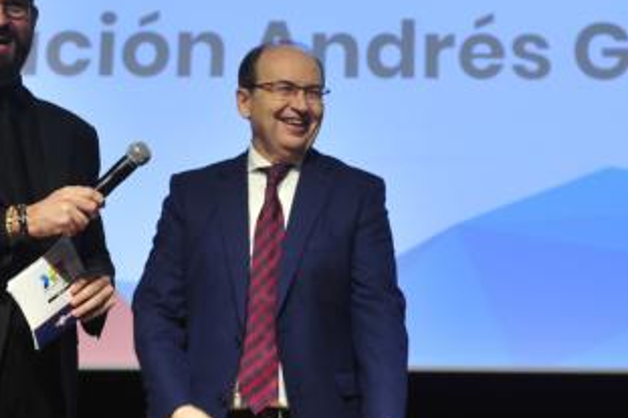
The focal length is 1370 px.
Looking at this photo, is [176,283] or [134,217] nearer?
[176,283]

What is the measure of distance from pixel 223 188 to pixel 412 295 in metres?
1.02

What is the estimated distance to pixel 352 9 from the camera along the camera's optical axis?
11.4 feet

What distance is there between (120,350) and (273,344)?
116 centimetres

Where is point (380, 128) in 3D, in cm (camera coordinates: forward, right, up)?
(340, 17, 20)

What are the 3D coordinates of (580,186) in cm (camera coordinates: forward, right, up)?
(333, 66, 5)

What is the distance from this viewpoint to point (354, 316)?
2346 millimetres

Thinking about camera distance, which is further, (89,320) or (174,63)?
(174,63)

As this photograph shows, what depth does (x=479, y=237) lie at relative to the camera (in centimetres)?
332

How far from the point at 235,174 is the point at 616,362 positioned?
1.24 metres

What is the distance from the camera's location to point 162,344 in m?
2.27

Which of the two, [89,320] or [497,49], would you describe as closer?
[89,320]

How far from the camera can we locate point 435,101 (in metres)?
3.41

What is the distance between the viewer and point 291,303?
2.31m

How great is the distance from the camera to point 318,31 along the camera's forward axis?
346 centimetres

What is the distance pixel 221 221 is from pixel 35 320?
0.36 meters

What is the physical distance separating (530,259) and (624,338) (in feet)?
0.97

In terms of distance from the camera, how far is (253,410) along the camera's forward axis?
222 cm

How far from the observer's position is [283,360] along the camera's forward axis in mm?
2262

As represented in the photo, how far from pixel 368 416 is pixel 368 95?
134cm

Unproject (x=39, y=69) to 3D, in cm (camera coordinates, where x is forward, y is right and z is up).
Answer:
(350, -69, 35)
